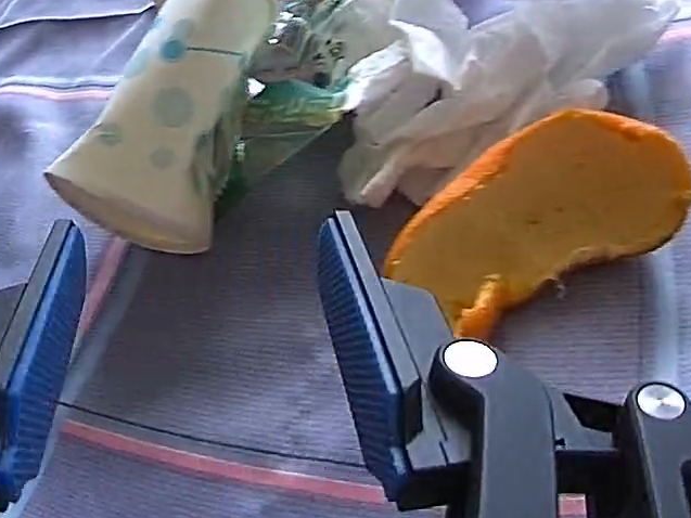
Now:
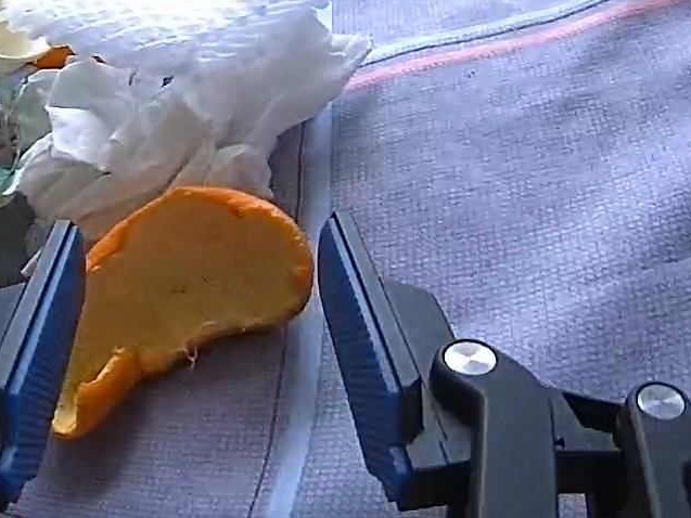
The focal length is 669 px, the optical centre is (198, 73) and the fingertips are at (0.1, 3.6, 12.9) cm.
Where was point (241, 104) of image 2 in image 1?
[570, 45]
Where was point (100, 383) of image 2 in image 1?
[479, 309]
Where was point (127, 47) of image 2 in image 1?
out of view
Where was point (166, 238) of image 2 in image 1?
[542, 163]
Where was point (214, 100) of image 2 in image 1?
[549, 38]
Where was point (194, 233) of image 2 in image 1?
[571, 158]
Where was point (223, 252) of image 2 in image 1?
[598, 178]
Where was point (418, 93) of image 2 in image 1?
out of view
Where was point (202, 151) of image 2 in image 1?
[542, 84]
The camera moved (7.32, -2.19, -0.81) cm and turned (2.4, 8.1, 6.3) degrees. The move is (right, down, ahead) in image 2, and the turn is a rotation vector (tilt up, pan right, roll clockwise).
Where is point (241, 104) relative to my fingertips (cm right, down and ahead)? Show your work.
Match in image 1: (570, 45)
Lens distortion: too large to triangulate
Depth ≈ 19.7 cm
Right of the camera = (x - centre x) * depth / focal length = (241 - 198) * 19.7 / 669 = 1.3 cm
Down from the camera = (y - centre y) * depth / focal length = (104 - 73) * 19.7 / 669 = 0.9 cm
From the fingertips = (right, down, depth) - fingertips = (1.3, 0.9, 19.7) - (0.1, 3.6, 12.9) = (1.2, -2.7, 6.8) cm
Between the fingers? no
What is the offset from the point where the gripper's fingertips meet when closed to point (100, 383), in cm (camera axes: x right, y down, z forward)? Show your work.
Match in image 1: (479, 309)
Lens distortion: too large to triangulate
Depth ≈ 14.8 cm
Right of the camera ≈ -2.4 cm
Down from the camera ≈ 7.5 cm
From the fingertips = (right, down, depth) - fingertips = (-2.4, 7.5, 14.8) - (0.1, 3.6, 12.9) = (-2.5, 3.9, 1.9) cm
Between the fingers? no
